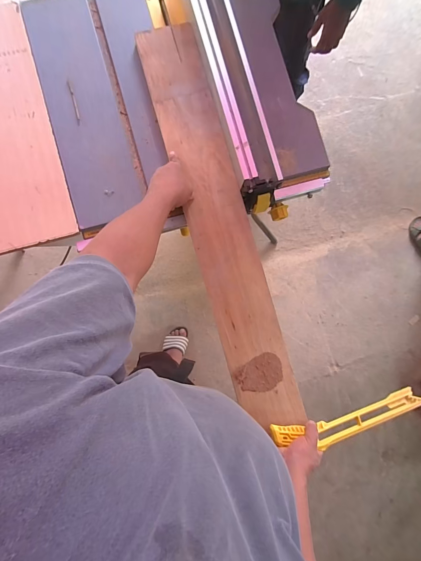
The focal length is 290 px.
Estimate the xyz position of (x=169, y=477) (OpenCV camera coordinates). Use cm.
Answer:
(-2.9, 13.7, 20.1)

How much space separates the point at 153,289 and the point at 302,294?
0.74 m

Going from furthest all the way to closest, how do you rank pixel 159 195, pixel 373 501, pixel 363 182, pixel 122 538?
pixel 363 182 → pixel 373 501 → pixel 159 195 → pixel 122 538

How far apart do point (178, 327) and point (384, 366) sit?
96.5 centimetres

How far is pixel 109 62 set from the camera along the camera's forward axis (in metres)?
0.65

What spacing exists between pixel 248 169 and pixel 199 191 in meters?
0.12

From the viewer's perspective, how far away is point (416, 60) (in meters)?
1.50

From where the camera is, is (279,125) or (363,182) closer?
(279,125)

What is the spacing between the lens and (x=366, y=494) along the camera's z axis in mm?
1250

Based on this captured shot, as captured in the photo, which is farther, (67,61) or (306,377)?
(306,377)

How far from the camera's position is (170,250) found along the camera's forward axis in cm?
146.8

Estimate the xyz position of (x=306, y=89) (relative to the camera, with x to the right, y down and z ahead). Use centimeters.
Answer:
(50.6, -100.8, 151.6)

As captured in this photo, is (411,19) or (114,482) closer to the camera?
(114,482)

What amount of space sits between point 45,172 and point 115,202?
0.16 metres

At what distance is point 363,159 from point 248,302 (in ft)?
4.25

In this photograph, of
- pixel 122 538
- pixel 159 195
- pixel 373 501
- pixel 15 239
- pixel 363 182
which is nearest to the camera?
pixel 122 538

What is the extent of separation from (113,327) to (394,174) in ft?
5.75

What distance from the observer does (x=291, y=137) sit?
66.7cm

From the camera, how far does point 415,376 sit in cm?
131.3

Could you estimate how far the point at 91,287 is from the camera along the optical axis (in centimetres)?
27.8

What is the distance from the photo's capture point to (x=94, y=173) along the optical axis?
63.3 cm

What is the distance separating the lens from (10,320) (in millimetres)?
201

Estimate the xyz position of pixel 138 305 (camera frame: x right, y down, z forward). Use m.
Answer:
(-0.357, 0.125, 1.419)
